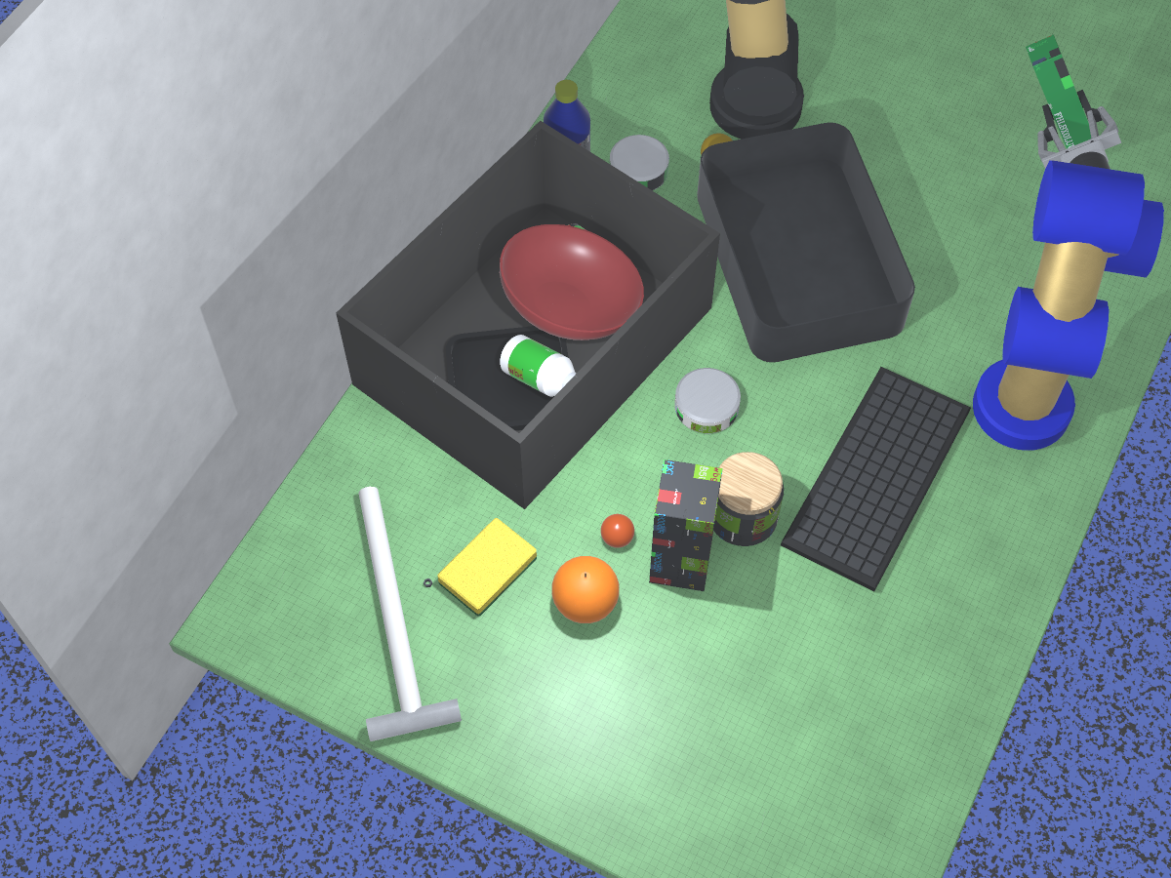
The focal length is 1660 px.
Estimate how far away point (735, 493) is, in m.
2.030
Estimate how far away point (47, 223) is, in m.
2.002
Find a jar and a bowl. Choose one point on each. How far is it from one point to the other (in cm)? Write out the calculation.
Jar: at (748, 498), depth ~ 202.6 cm
Bowl: at (570, 281), depth ~ 220.6 cm
Difference in the image plane ~ 35.7 cm
Depth difference = 220.6 - 202.6 = 18.0 cm
Distance = sqrt(difference in the image plane**2 + depth difference**2) = sqrt(35.7**2 + 18.0**2) = 40.0 cm
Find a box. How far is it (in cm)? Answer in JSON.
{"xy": [1059, 91], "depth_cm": 225.6}
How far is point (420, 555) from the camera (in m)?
2.097
